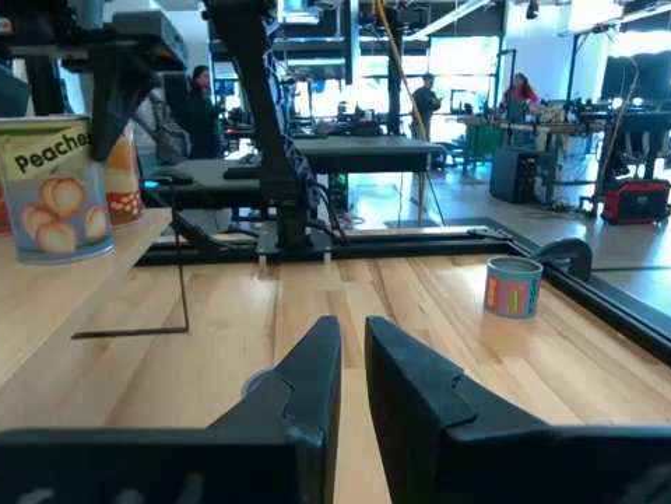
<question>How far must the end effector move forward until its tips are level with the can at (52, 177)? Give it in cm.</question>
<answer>20.4</answer>
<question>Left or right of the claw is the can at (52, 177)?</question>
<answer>left</answer>
